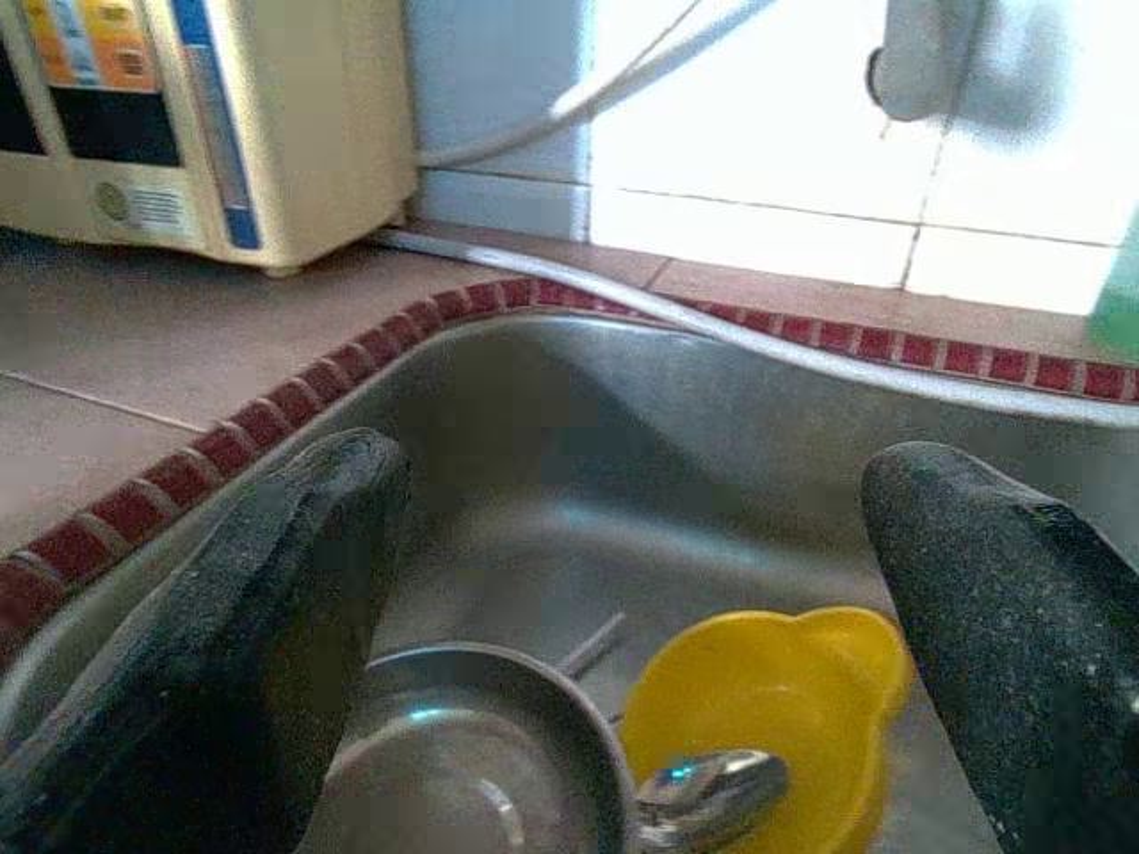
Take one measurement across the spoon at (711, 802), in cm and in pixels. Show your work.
Real size ≈ 5.9 cm
Opposite edges: (635, 820), (786, 785)
Size in pixels = √((786 - 635)² + (820 - 785)²) = 155 px
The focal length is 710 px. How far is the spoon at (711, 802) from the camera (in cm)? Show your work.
Distance from the camera = focal length · real size / size in pixels = 710 · 5.9 / 155 = 27.0 cm
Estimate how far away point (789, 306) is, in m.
0.378
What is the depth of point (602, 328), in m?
0.381
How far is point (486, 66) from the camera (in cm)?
42.6
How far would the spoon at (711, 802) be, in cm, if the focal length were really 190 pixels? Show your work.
Distance from the camera = focal length · real size / size in pixels = 190 · 5.9 / 155 = 7.2 cm
